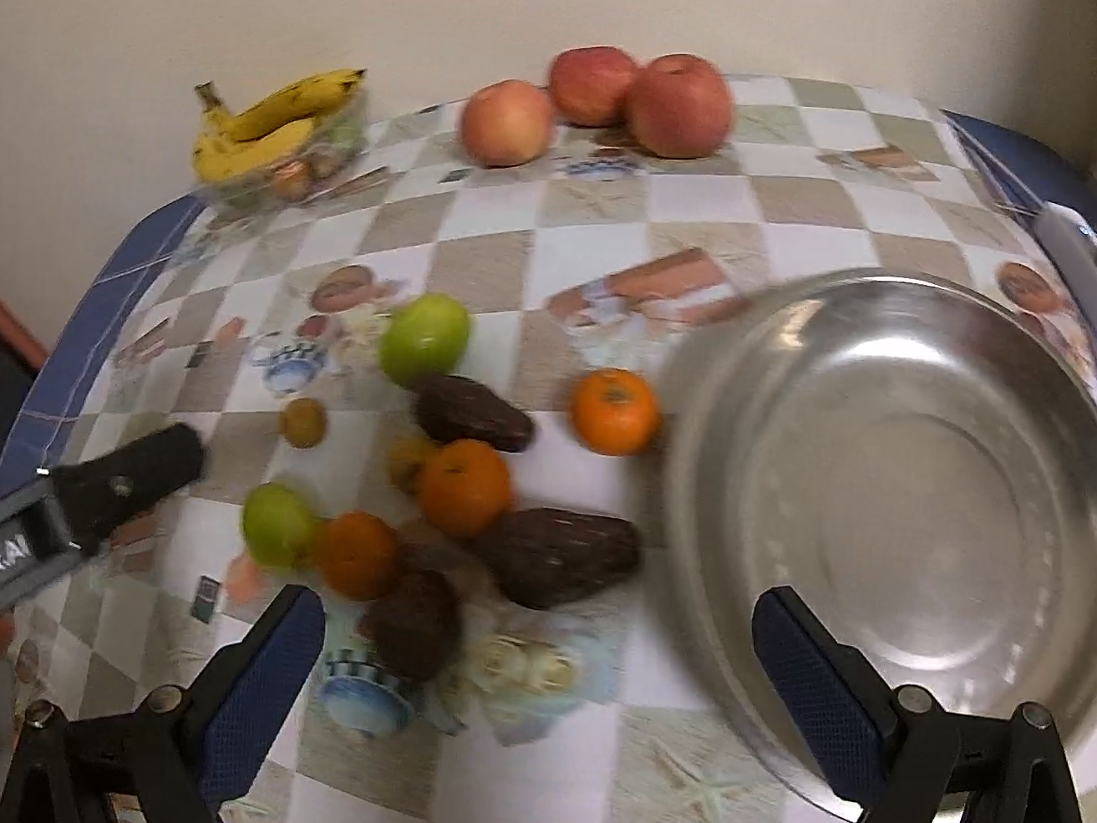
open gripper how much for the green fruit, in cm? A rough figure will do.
4 cm
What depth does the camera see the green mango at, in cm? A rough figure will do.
20 cm
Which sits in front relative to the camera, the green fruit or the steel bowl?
the steel bowl
